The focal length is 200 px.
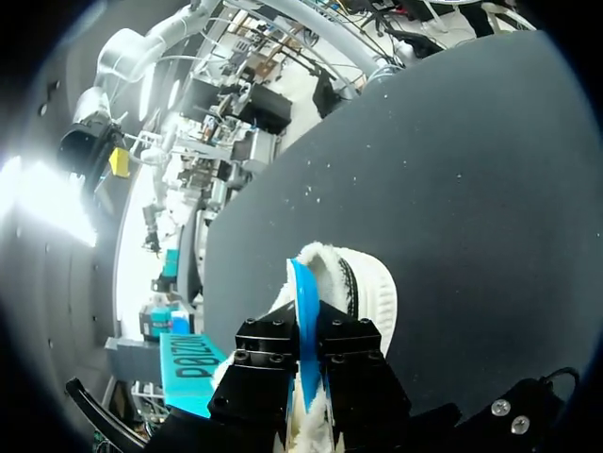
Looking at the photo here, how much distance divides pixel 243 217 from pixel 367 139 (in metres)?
0.29

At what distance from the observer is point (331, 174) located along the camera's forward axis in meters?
0.21

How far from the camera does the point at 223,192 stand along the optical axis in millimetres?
3028

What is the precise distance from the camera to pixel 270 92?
1.86 m

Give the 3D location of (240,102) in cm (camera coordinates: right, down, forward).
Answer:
(-75.6, -146.7, 180.0)

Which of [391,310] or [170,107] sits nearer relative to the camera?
[391,310]

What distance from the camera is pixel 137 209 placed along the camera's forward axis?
2.95m

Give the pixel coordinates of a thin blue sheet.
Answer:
(299, 284)

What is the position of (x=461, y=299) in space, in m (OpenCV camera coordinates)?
(0.096, 0.042, 0.093)

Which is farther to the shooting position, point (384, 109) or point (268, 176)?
point (268, 176)

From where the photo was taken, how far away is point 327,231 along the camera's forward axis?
196 millimetres

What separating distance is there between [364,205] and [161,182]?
149.6 cm

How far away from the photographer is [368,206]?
0.16m

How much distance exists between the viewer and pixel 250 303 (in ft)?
0.99

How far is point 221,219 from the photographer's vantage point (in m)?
0.53

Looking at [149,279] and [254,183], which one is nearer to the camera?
[254,183]

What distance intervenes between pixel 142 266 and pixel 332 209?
5.66m

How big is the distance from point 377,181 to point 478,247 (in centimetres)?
9.9
